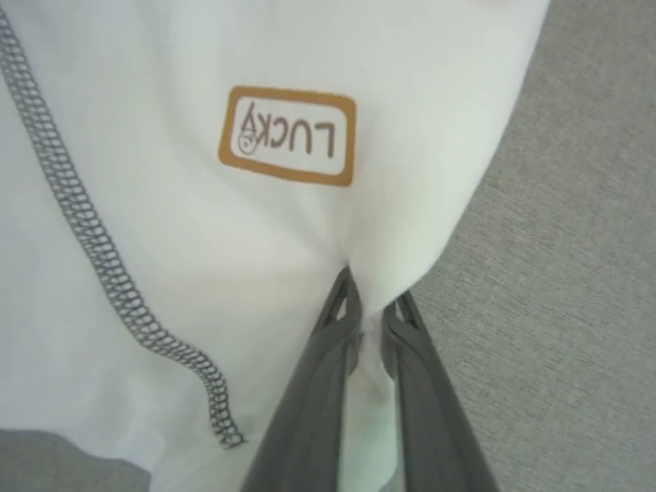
(1) what is distance of the surface at (473, 307) to the camera
Solution: approximately 12.6 cm
(2) what is distance of the surface at (98, 456) to the camera
Solution: approximately 12.8 cm
(3) what is distance of the surface at (492, 291) to the camera
Solution: approximately 12.7 cm
(4) what is distance of the surface at (549, 278) to the camera
Solution: approximately 12.8 cm
(5) what is distance of the surface at (593, 471) to the camera
Solution: approximately 13.0 cm
(6) what is distance of the surface at (512, 357) to the camera
Solution: approximately 12.7 cm
(7) I'd like the distance from the camera to the surface at (158, 367).
Solution: approximately 12.2 cm
